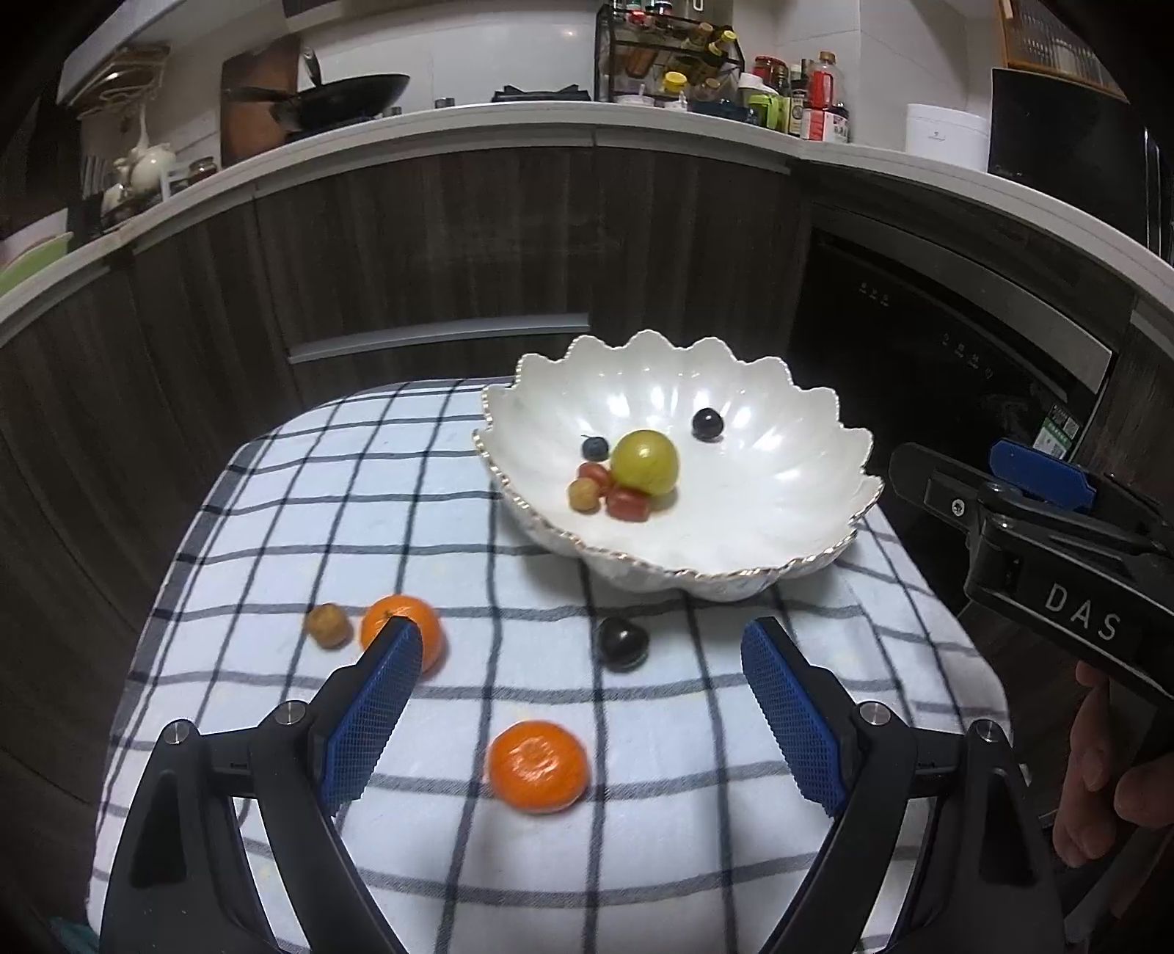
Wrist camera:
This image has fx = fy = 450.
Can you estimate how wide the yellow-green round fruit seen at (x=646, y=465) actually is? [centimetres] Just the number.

4.6

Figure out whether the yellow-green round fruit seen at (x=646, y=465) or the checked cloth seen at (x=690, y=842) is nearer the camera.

checked cloth

